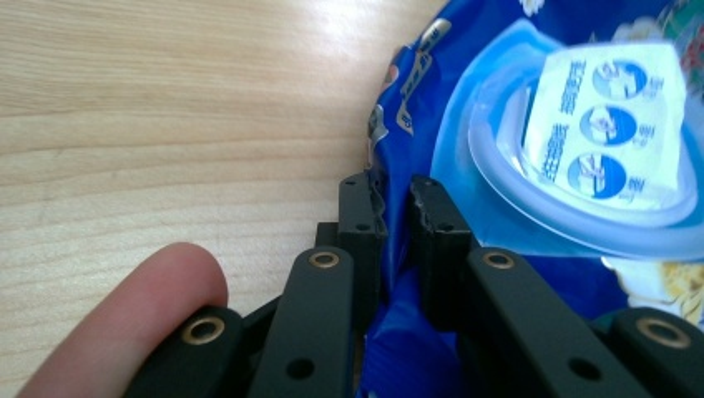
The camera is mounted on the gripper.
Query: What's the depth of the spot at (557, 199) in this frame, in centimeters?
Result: 10.7cm
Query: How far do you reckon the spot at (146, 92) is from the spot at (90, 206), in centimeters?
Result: 4.4cm
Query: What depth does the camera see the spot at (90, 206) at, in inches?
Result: 4.0in
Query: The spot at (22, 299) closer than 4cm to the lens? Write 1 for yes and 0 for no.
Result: 0
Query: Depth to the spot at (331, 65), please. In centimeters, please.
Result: 14.6cm
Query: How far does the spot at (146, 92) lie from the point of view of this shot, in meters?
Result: 0.121m
